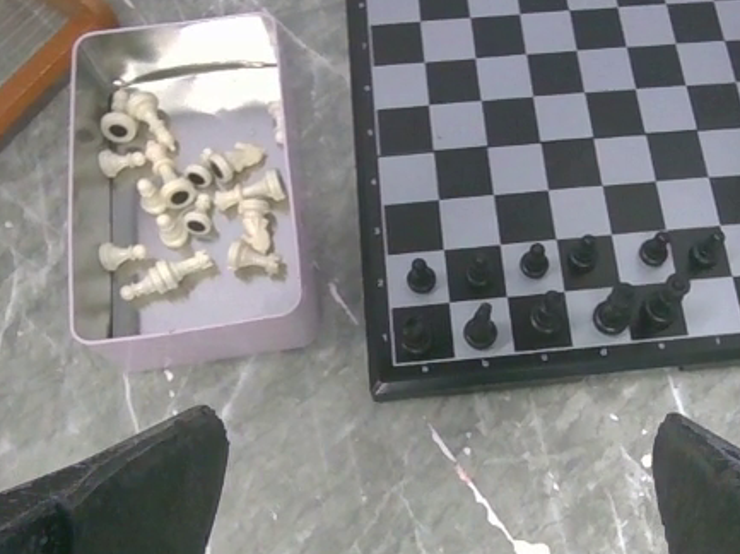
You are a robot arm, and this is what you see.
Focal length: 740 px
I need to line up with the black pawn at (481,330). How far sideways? right 0.5 inches
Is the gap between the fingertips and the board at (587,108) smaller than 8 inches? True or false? false
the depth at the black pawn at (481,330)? approximately 15.2 inches
